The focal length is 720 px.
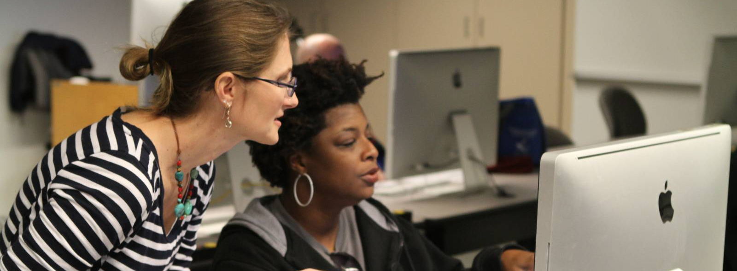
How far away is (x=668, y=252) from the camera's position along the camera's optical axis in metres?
1.02

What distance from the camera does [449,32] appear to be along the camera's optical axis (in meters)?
5.34

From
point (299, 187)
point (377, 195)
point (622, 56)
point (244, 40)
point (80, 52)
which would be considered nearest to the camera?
point (244, 40)

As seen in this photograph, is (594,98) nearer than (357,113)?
No

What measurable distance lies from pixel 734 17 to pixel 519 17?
1.29 meters

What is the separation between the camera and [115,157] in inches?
39.4

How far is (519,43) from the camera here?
4.89 meters

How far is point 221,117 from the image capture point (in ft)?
3.76

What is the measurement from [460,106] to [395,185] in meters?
0.39

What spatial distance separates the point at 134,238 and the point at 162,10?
1.26 metres

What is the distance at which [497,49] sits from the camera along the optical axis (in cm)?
266

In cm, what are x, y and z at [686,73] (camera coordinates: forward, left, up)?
(439, -194, 38)

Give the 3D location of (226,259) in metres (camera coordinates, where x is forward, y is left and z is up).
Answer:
(1.26, 0.25, -0.22)

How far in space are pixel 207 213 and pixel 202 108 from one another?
115cm

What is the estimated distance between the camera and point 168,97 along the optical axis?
3.65 feet

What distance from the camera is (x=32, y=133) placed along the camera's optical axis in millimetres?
5980

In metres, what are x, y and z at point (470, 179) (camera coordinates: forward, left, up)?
(2.63, -0.37, -0.16)

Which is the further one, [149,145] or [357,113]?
[357,113]

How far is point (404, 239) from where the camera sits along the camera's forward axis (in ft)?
4.91

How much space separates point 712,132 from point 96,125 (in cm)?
95

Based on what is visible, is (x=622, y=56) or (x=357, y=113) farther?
(x=622, y=56)

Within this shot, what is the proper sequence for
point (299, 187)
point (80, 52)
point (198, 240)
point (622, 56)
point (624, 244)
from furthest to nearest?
point (80, 52)
point (622, 56)
point (198, 240)
point (299, 187)
point (624, 244)
